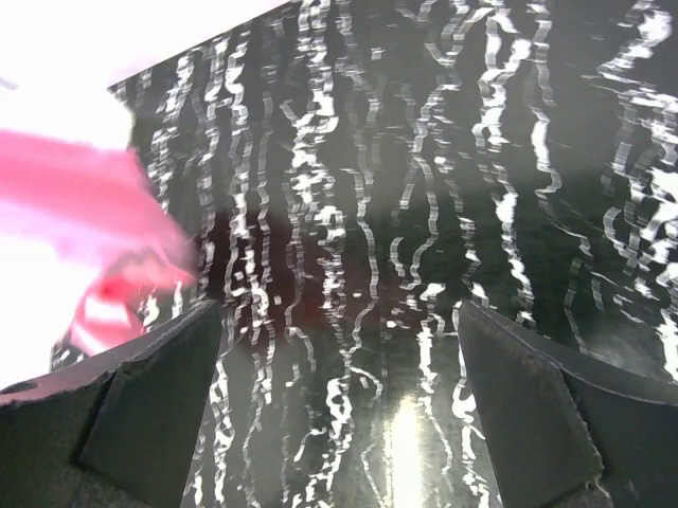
quick check: the point at (619, 489) or the point at (116, 58) closer to cam? Reply in plain English.

It looks like the point at (619, 489) is nearer.

What's the range from the camera to the point at (586, 483), in metres? Reply in plain English.

I'd estimate 0.073 meters.

closest to cam between the point at (3, 337) and the point at (289, 337)? Reply in plain English.

The point at (289, 337), it seems.

Straight-line distance, the point at (435, 229) to the point at (3, 337), in metres? Reply in plain English.

Straight line: 0.706 meters.

How far away does the point at (381, 409) sit from the point where this was shot, in metres? Reply in plain English.

I'd estimate 0.401 meters.

